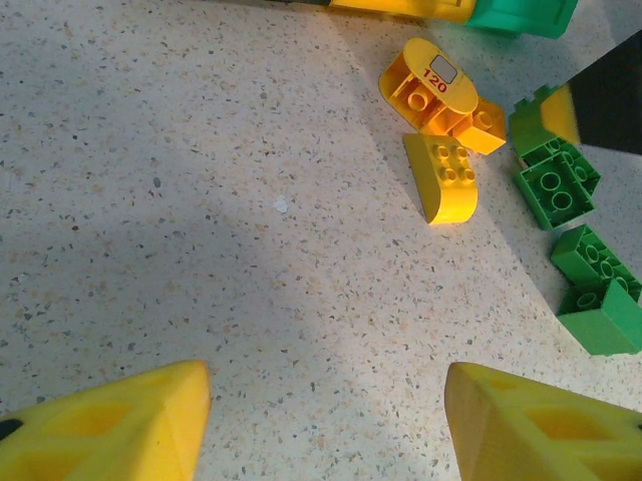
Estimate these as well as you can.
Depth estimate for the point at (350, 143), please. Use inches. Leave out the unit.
9.7
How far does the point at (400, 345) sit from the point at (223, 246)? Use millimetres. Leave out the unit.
109
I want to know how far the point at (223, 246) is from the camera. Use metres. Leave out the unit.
0.193
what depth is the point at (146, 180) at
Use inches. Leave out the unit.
7.4
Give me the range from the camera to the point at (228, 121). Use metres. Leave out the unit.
0.217
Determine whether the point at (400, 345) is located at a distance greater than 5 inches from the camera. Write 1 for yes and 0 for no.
1
